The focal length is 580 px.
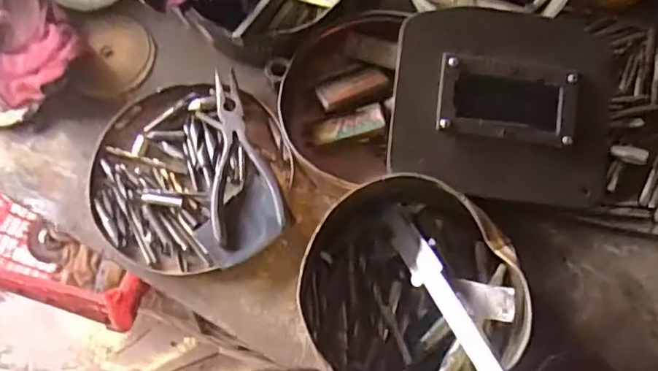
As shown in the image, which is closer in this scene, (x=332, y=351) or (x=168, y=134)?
(x=332, y=351)

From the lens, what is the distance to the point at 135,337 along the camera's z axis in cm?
120.3

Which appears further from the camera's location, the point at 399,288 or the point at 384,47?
the point at 384,47

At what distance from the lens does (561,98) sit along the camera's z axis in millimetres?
537

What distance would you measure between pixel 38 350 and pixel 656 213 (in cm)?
118.8

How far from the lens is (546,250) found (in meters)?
0.536

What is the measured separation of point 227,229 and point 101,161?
0.494 ft

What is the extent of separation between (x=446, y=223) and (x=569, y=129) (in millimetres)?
143

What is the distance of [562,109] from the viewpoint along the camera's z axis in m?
0.537

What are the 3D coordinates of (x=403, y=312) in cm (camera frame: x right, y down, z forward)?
(6.7, 11.4, 51.6)

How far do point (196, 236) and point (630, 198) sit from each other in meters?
0.414

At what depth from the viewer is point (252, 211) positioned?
1.840 ft

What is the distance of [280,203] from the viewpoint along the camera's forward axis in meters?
0.555

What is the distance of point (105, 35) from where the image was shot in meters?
0.637

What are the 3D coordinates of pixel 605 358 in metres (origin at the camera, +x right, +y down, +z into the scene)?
(0.245, 0.154, 0.511)

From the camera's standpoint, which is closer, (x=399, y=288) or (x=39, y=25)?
(x=399, y=288)

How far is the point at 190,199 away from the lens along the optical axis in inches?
22.48

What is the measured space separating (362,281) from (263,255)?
0.103 metres

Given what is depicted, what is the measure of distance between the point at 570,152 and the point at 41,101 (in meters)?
0.529

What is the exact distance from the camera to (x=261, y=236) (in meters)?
0.551

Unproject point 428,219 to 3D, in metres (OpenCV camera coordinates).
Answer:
(0.096, 0.033, 0.558)
